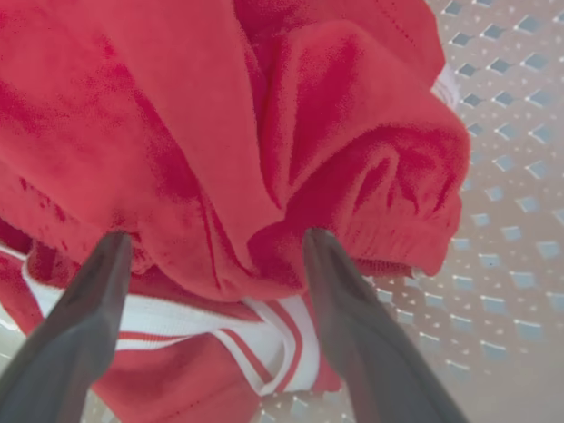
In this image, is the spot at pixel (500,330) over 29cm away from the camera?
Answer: nope
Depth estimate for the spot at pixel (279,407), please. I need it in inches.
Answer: 6.4in
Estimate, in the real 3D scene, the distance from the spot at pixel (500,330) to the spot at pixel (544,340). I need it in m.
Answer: 0.014m
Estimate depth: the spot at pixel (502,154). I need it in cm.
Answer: 20.1cm
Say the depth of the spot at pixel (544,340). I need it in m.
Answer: 0.152m
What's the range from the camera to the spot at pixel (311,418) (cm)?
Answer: 15.7cm
